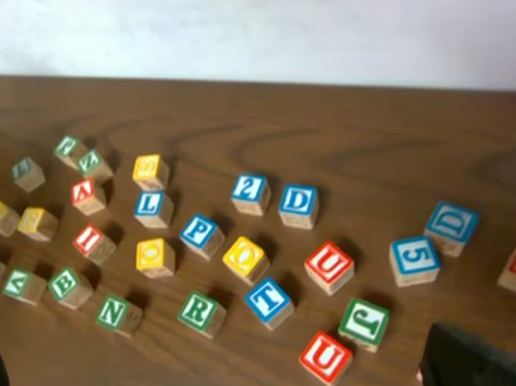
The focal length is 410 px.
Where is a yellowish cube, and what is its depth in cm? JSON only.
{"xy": [245, 257], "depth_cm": 38.0}
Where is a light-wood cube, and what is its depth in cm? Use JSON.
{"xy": [151, 172], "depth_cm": 46.7}
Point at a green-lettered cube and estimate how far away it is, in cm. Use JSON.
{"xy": [202, 313], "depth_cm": 37.1}
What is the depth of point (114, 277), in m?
0.457
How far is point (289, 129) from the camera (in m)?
0.465
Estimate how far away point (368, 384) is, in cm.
32.8
